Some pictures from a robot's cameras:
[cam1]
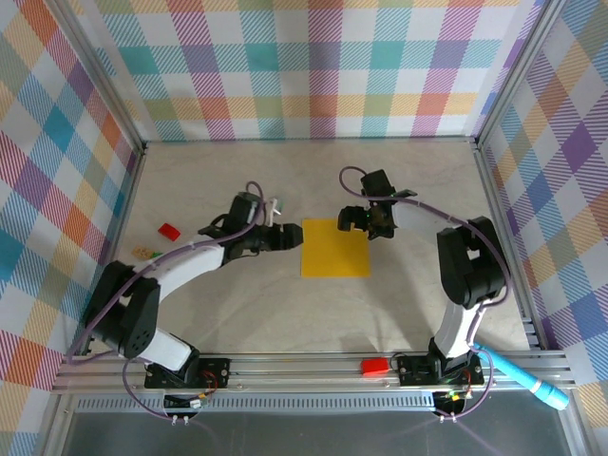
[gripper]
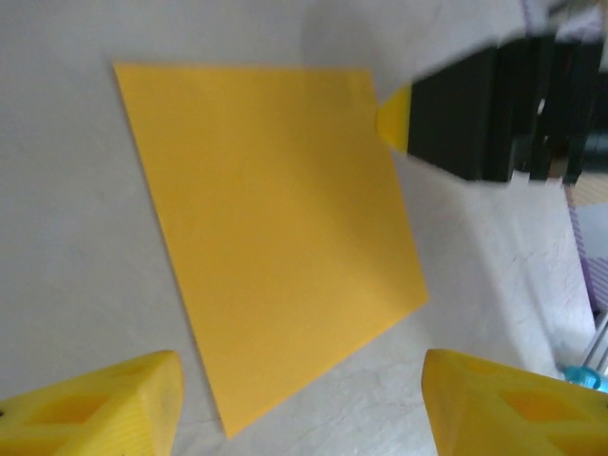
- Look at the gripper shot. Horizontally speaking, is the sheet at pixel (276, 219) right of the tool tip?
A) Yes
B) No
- B) No
